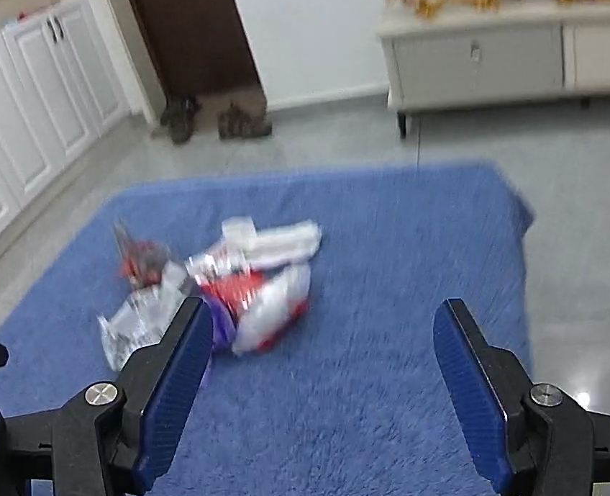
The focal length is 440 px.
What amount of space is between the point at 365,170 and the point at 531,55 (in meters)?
1.088

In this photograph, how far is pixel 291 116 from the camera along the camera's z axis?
1955 mm

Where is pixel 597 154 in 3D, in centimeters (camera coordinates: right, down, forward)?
(92.3, -27.1, 115.9)

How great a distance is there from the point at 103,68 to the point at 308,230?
256.3 cm

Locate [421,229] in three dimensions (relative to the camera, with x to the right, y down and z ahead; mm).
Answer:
(118, -18, 441)

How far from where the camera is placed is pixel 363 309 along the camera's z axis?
1.252 feet

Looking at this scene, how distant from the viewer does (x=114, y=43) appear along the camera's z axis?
2.361 m

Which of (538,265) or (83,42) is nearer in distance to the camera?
(538,265)

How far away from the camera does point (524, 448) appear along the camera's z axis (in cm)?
7.2

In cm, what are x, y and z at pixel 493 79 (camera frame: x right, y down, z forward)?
(63.7, -55.7, 132.5)

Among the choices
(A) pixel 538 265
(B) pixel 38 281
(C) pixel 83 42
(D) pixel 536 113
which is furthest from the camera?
(C) pixel 83 42

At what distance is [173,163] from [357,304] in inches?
71.07

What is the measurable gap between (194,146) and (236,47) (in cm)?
75.3

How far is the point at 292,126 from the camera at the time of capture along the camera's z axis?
193.4 cm

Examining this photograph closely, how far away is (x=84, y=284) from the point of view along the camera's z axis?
1.734ft

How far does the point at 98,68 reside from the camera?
2361mm

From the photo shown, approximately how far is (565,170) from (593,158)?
0.406 ft

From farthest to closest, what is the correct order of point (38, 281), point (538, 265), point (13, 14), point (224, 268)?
point (13, 14) > point (538, 265) > point (38, 281) > point (224, 268)

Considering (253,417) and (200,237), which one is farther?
(200,237)

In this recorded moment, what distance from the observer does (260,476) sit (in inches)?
11.23

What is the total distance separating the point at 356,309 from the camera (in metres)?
0.384

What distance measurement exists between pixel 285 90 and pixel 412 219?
1603mm

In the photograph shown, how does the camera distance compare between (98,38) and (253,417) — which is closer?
(253,417)
